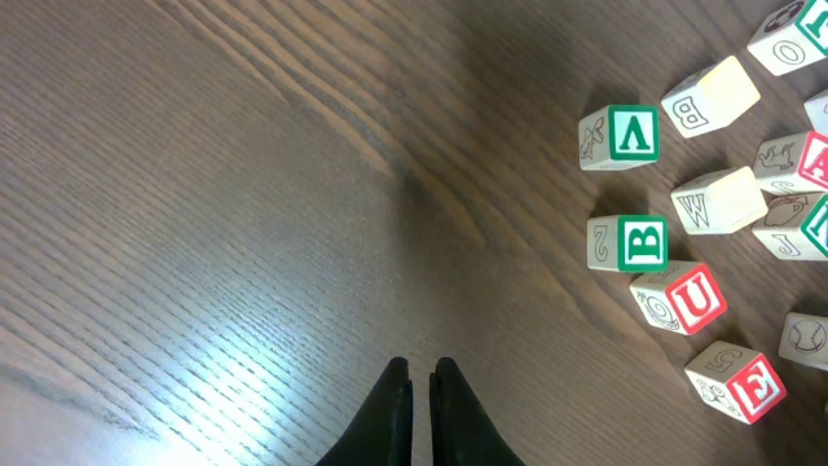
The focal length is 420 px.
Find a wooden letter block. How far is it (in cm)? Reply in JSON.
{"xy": [731, 374], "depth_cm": 23.3}
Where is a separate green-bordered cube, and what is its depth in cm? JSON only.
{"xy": [642, 228], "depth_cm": 22.4}
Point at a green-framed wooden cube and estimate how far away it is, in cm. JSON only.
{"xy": [619, 135], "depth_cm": 22.4}
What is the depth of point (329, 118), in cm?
23.1
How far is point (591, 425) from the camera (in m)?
0.250
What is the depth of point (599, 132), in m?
0.231
